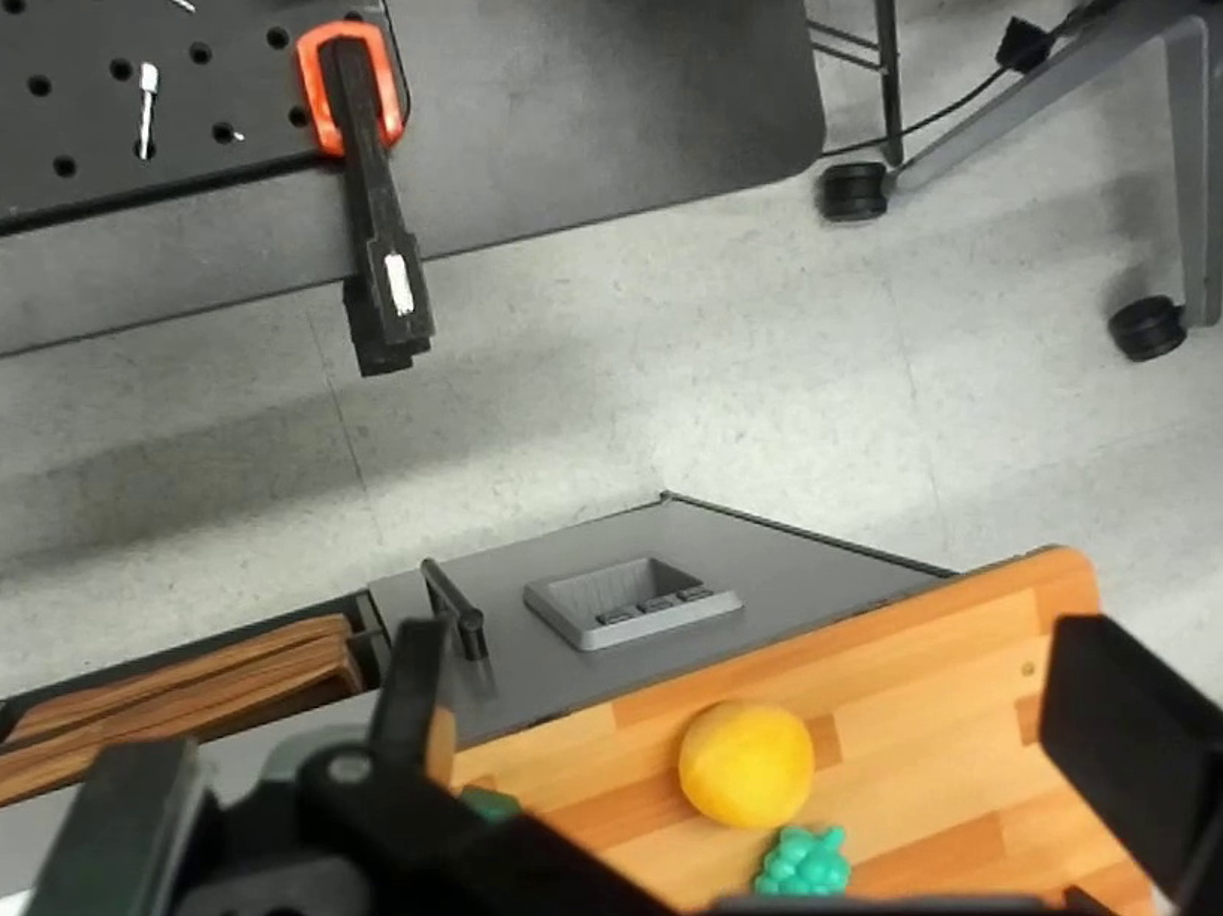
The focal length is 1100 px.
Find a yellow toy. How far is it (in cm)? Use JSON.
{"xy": [747, 738], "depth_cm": 55.7}
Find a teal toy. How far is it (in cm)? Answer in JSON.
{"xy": [807, 870], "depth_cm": 57.4}
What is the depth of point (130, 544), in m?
1.067
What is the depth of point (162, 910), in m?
0.095
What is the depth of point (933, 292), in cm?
122.8
